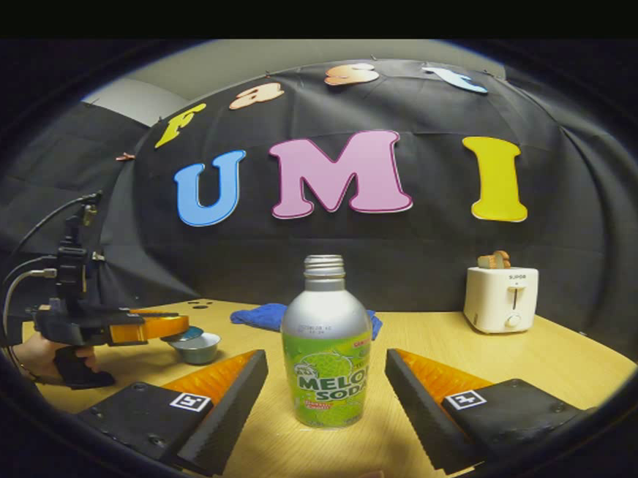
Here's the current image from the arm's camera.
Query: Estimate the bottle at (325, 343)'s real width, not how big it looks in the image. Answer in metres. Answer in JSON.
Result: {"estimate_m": 0.061}
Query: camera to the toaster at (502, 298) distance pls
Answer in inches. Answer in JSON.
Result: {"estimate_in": 11.5}
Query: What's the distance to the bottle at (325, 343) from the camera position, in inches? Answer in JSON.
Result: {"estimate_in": 5.4}
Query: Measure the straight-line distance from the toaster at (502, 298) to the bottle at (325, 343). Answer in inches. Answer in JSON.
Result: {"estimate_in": 12.7}
